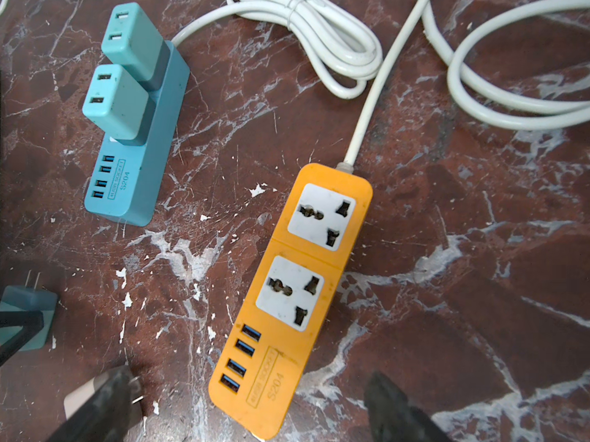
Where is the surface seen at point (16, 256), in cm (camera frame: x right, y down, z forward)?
(-29.2, 3.5, 25.2)

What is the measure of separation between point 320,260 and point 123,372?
0.17 m

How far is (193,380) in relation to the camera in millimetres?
204

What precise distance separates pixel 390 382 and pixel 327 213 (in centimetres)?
11.0

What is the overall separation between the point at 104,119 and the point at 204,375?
0.19 metres

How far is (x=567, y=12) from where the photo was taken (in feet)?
0.77

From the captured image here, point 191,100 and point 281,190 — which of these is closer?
point 281,190

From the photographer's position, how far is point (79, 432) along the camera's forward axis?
0.06 m

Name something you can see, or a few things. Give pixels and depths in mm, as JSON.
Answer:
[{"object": "blue power strip", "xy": [143, 152], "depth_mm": 222}, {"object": "orange power strip", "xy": [292, 301], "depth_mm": 180}]

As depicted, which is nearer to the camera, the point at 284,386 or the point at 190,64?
the point at 284,386

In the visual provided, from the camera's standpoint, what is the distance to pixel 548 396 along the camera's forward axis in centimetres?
18.3

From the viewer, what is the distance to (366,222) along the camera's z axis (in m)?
0.22

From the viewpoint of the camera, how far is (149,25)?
0.706 feet

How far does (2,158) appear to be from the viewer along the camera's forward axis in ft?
0.94

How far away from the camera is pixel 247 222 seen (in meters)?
0.23

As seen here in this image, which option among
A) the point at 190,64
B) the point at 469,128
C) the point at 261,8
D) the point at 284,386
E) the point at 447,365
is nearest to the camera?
the point at 284,386

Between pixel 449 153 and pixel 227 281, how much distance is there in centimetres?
18.2

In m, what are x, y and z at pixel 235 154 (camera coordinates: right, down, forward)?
(-0.054, -0.054, 0.245)
